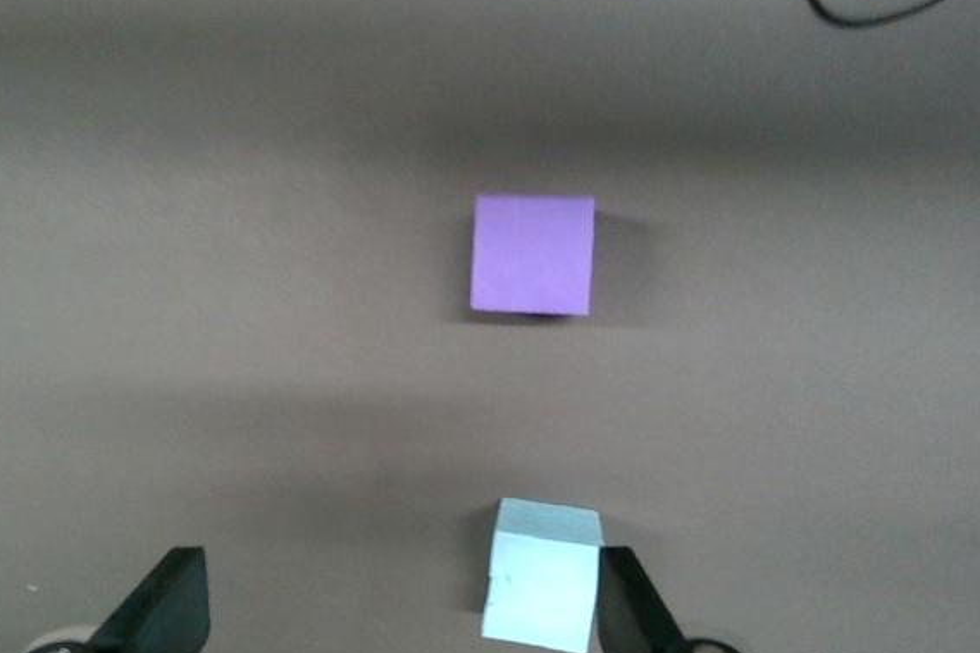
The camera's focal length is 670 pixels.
Going straight from the purple block at (533, 255) to the blue block at (545, 600) covers 185 mm.
The real-world width of the purple block at (533, 255) is close to 61 mm.
The purple block at (533, 255) has a depth from the camera of 341 mm.
